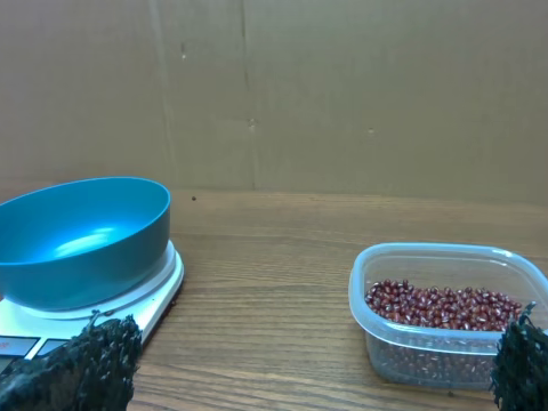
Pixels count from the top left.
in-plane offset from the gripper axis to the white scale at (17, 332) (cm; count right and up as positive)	-26, -16
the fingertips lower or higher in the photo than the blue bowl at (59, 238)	lower
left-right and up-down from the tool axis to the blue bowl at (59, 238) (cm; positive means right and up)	-28, -12
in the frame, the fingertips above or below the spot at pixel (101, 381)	above
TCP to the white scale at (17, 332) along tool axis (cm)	17
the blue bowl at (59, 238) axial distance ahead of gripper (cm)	27
